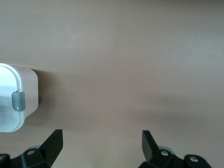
The straight-line distance between the gripper tips and the grey clip at (18, 101) is forty centimetres.
